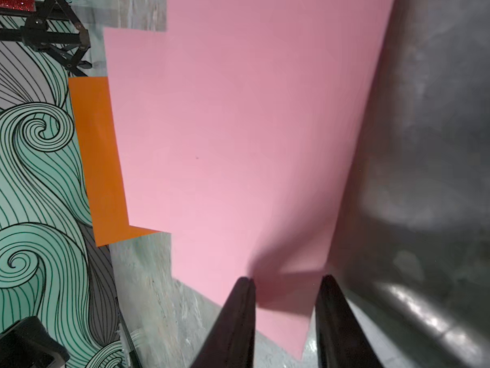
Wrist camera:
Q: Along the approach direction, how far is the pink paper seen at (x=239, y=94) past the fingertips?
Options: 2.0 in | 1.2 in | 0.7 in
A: 1.2 in
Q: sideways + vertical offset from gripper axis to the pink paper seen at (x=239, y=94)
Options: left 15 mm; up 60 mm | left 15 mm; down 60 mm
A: left 15 mm; up 60 mm
